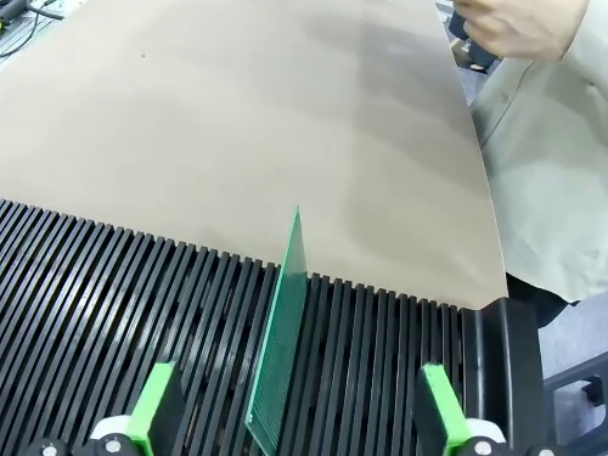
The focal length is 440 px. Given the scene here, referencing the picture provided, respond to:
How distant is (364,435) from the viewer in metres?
0.234

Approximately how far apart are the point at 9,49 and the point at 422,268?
90.9cm

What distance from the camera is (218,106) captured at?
0.434m

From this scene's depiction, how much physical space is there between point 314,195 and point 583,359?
1.458 meters

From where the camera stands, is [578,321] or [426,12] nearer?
[426,12]

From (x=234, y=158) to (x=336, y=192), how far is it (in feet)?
0.316

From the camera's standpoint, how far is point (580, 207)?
407 mm

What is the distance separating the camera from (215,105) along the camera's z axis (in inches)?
17.12

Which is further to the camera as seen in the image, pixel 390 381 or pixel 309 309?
pixel 309 309

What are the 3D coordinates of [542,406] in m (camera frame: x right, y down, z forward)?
(0.154, 0.112, 0.233)

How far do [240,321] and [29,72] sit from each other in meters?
0.430

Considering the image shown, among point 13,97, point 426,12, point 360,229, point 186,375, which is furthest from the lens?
point 426,12

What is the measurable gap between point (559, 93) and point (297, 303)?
13.96 inches

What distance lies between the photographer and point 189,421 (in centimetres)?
22.1

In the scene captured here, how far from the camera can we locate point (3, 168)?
1.107 feet

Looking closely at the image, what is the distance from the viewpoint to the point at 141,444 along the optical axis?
0.097 metres

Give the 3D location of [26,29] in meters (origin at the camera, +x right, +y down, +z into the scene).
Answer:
(-0.624, -0.461, 0.776)

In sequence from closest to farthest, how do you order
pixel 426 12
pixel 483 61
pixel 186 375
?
pixel 186 375
pixel 426 12
pixel 483 61

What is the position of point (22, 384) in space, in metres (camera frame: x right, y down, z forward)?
(-0.169, 0.092, 0.211)

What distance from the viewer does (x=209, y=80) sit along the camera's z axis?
463 mm

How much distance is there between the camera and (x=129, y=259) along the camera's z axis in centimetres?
28.0

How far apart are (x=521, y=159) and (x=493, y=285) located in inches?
7.48

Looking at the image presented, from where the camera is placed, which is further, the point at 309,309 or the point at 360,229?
the point at 360,229
